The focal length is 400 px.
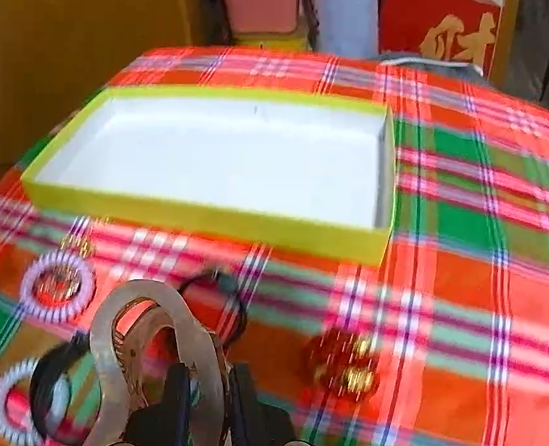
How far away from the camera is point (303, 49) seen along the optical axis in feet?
3.373

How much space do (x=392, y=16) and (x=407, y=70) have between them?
722 millimetres

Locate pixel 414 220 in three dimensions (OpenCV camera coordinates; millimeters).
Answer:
(103, -4, 276)

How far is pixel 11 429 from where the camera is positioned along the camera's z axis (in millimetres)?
162

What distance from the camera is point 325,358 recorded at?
18.8 centimetres

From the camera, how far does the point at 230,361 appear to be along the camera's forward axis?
0.204 metres

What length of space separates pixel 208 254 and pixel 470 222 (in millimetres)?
196

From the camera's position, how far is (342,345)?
19.1 centimetres

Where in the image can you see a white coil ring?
(57, 286)

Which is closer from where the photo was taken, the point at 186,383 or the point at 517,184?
the point at 186,383

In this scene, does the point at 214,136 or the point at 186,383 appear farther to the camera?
the point at 214,136

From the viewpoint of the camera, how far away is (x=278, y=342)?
0.212m

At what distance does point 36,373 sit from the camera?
0.172m

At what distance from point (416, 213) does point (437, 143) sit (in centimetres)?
10.3

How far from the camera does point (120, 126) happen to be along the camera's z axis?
0.366 metres

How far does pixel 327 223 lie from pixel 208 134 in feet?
0.554

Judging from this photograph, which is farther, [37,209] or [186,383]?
[37,209]

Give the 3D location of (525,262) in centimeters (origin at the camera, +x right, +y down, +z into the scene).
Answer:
(18.9, 2.1, 24.9)
